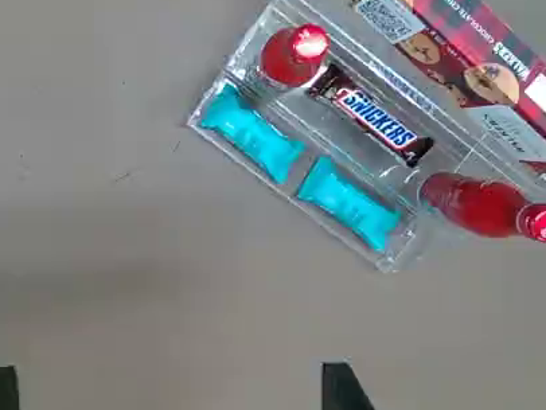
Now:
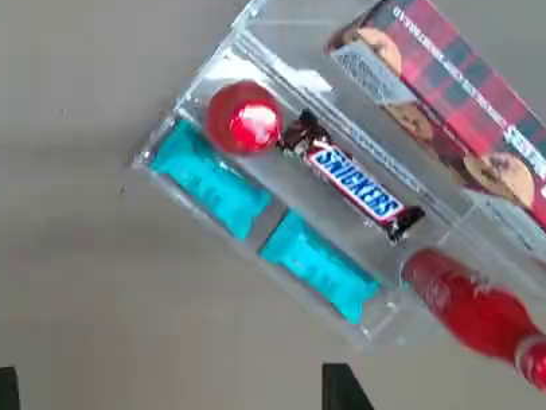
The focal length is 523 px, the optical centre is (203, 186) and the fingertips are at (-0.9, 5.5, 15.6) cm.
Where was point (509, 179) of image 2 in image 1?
[499, 82]
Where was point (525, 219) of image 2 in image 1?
[513, 117]
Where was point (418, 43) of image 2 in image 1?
out of view
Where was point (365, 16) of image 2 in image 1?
out of view
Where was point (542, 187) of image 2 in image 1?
[525, 88]
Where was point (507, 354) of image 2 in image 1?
[509, 224]
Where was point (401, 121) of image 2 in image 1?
[413, 54]
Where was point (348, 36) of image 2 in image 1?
out of view
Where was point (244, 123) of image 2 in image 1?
[300, 45]
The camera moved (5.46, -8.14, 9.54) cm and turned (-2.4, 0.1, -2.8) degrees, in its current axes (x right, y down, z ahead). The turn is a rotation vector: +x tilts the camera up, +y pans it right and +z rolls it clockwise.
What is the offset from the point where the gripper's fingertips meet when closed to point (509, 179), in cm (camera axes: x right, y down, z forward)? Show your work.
In image 1: (499, 82)
Lens distortion: small
Without the rotation = (499, 82) rotated by (2.4, -0.1, 2.8) degrees = (506, 74)
Disparity in y = 74 - 179 = -105 px
Pixels from centre = 74 - 186 = -112 px
Depth = (focal length * move down - pixels from centre * move ahead) / disparity = (523 * (-8.14) - (-112) * 9.54) / (-105) = (-4257.22 - (-1068.48)) / (-105) = -3188.74 / (-105) = 30.4 cm
Right of the camera: about 18.0 cm
Down from the camera: about -0.4 cm
Offset = (right, down, depth) - fingertips = (18.0, -0.4, 30.4) - (-0.9, 5.5, 15.6) = (18.9, -5.9, 14.8) cm
Between the fingers? no
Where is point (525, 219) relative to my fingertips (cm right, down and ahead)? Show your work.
In image 1: (513, 117)
Lens distortion: small
Without the rotation = (513, 117) rotated by (2.4, -0.1, 2.8) degrees = (517, 110)
Disparity in y = 110 - 219 = -109 px
Pixels from centre = 110 - 186 = -76 px
Depth = (focal length * move down - pixels from centre * move ahead) / disparity = (523 * (-8.14) - (-76) * 9.54) / (-109) = (-4257.22 - (-725.04)) / (-109) = -3532.18 / (-109) = 32.4 cm
Right of the camera: about 20.1 cm
Down from the camera: about 2.1 cm
Offset = (right, down, depth) - fingertips = (20.1, 2.1, 32.4) - (-0.9, 5.5, 15.6) = (21.0, -3.4, 16.8) cm
Between the fingers? no
